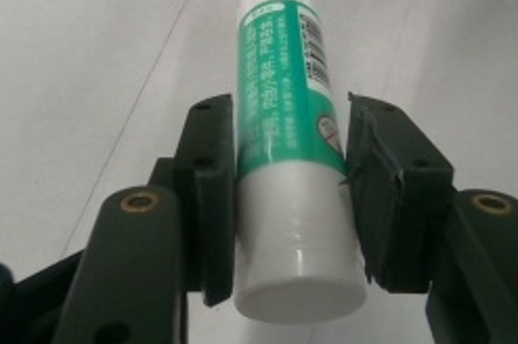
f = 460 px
Query: Does the green label measure less than 0.9 cm from side to side? Answer yes or no.
Result: no
Query: So how far away from us is the green label in this picture (centimetres)?
Result: 9.2 cm
